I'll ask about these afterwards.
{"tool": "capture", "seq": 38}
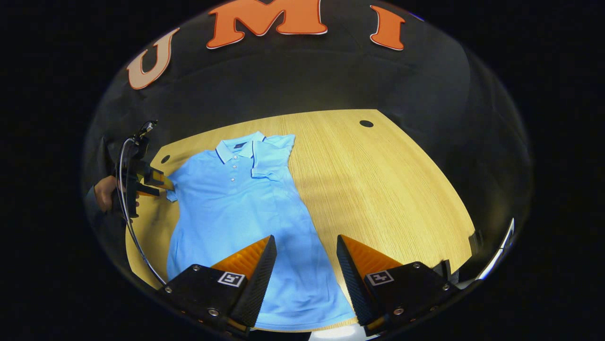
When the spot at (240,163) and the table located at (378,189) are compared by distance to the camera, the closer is the table located at (378,189).
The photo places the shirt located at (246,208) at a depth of 27.9 cm.
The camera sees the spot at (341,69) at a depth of 39.6 cm.
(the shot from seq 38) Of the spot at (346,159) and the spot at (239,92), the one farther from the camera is the spot at (239,92).
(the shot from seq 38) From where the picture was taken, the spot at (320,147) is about 41.3 cm away.
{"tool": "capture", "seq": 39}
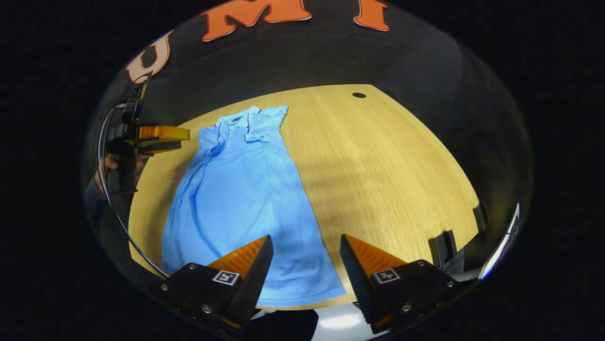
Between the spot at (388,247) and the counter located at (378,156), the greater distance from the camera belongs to the counter located at (378,156).
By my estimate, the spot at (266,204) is 24.0 cm from the camera.
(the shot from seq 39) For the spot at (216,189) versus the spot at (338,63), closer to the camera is the spot at (216,189).
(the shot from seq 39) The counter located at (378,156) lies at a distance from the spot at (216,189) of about 33.7 cm.
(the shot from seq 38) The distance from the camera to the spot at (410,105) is 47.9 cm.
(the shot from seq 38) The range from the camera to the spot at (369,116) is 54.1 cm.
